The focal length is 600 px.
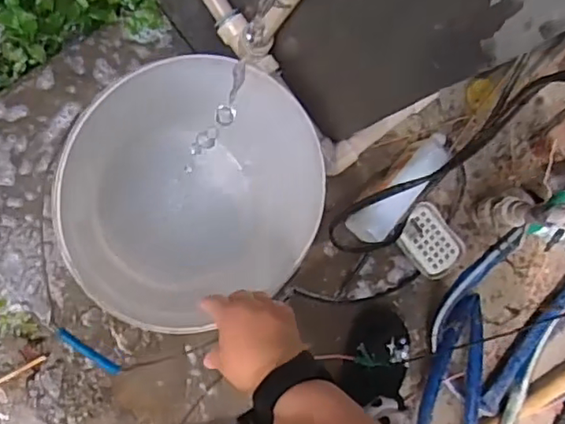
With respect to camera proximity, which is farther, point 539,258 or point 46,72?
point 539,258

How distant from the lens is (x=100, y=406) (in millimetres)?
971

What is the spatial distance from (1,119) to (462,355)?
2.939 feet

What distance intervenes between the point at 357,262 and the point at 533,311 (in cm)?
36.1

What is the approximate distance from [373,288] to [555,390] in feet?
1.300

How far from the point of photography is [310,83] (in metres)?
0.767

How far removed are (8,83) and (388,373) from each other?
2.645 ft

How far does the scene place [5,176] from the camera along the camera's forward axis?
0.932 m

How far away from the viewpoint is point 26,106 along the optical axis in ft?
3.106

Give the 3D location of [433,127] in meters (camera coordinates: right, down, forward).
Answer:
(0.279, -0.157, 1.129)

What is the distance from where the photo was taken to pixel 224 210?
3.207 feet

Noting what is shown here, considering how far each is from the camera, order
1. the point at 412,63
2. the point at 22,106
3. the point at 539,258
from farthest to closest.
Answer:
the point at 539,258 → the point at 22,106 → the point at 412,63

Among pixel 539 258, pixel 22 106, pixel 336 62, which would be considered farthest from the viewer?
pixel 539 258

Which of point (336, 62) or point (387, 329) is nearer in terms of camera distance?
point (336, 62)

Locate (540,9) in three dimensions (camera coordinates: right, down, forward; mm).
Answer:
(163, -128, 390)

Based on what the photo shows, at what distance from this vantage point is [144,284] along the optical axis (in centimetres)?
91.6

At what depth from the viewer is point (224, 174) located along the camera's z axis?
1005 mm

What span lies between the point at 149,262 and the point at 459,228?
1.879 feet

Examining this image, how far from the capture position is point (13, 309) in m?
0.980

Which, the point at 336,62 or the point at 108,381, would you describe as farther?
the point at 108,381

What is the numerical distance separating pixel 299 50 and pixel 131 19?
0.396 meters

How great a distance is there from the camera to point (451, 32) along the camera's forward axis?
47.1 cm

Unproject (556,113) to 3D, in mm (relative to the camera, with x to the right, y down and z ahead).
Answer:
(532, -191, 1196)
